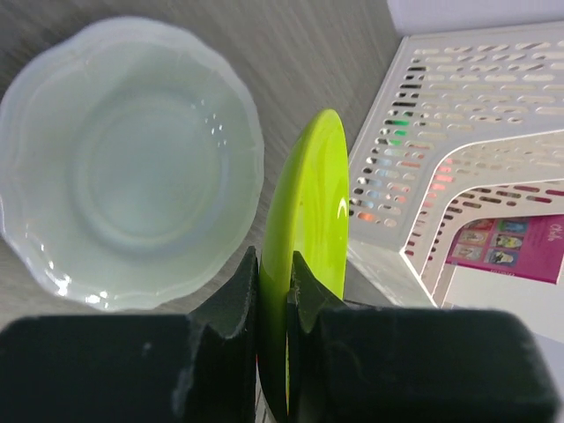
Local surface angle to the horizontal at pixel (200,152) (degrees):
1
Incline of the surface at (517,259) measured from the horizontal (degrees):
82
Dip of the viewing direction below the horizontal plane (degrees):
38
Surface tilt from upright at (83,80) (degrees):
59
